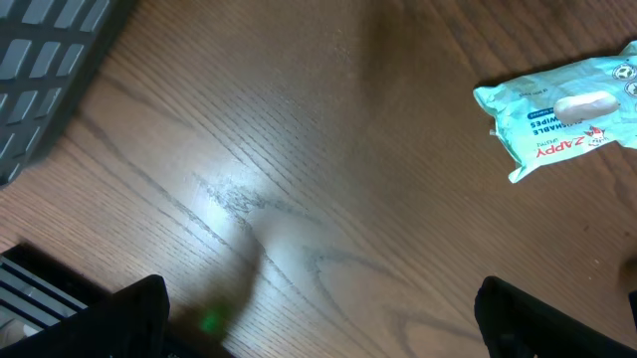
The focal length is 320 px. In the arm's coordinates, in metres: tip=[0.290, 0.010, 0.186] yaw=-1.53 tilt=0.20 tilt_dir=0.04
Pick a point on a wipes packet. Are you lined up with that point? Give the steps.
Wipes packet: pixel (593, 84)
Going straight down, the gripper lands at: (320, 161)
Offset right in the image ≈ 0.204 m
Offset up in the image ≈ 0.067 m
Image right, in the arm's axes = (cos(yaw), sin(yaw)) = (cos(-1.53), sin(-1.53)) = (0.041, -0.999)
Image up, in the arm's axes = (-sin(yaw), cos(yaw)) = (0.999, 0.041)
Move = offset right × image right + offset up × image up = 0.204 × (0.041, -0.999) + 0.067 × (0.999, 0.041) = (0.075, -0.201) m
Goal = tip + move = (0.290, 0.010) + (0.075, -0.201) = (0.365, -0.191) m
Length of the move = √(0.075² + (-0.201)²) = 0.215 m
Lined up (within 0.02 m)? 0.215 ≥ 0.02, so no
